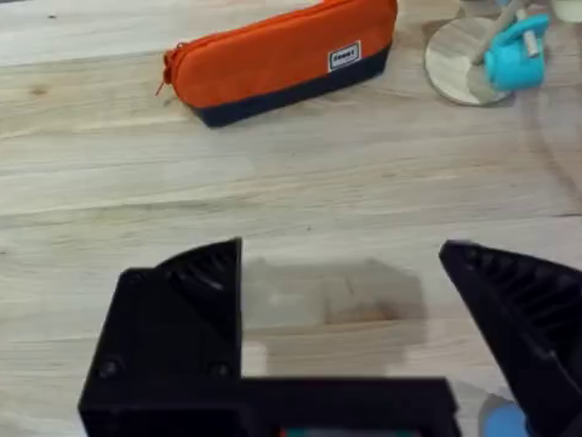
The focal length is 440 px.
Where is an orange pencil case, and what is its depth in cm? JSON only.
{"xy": [247, 71], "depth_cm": 43.6}
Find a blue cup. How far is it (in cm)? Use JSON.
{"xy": [514, 71], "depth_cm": 39.6}
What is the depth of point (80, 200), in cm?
49.5
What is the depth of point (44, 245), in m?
0.487
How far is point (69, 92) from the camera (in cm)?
53.1
